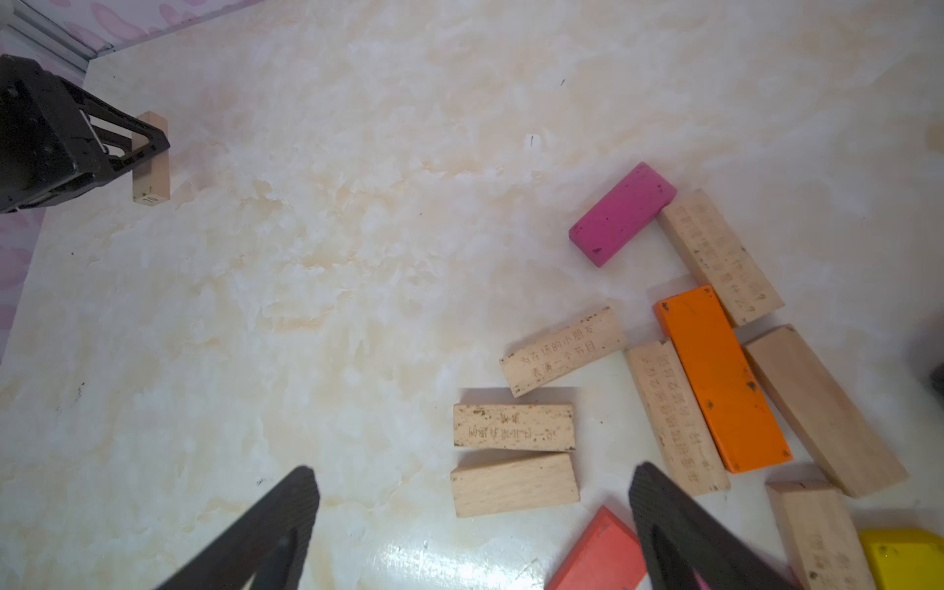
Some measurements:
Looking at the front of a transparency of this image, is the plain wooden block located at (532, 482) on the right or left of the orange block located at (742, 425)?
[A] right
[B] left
B
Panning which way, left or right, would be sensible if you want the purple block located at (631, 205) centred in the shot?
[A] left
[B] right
B
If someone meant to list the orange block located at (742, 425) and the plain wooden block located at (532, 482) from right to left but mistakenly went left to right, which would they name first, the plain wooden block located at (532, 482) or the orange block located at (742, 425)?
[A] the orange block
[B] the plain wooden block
B
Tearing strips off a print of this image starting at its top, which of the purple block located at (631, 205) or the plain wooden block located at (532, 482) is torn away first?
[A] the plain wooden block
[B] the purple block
B
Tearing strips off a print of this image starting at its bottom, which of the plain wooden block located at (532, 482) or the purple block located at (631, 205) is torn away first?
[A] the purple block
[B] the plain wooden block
B
